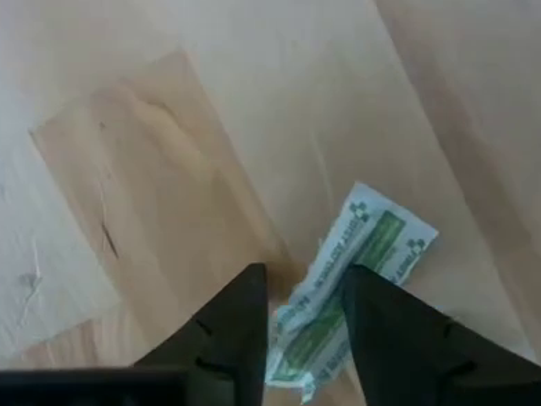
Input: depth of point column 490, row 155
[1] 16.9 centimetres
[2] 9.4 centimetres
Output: [2]
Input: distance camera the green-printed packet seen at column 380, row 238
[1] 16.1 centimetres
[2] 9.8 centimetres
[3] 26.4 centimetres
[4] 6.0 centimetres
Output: [2]
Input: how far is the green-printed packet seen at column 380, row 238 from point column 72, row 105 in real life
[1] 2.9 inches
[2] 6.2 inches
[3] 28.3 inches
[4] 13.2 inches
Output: [1]
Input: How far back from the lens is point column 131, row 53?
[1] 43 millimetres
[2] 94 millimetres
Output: [2]
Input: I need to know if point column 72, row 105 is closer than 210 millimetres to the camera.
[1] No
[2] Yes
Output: [2]
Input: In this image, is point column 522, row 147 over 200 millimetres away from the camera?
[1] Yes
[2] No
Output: [2]
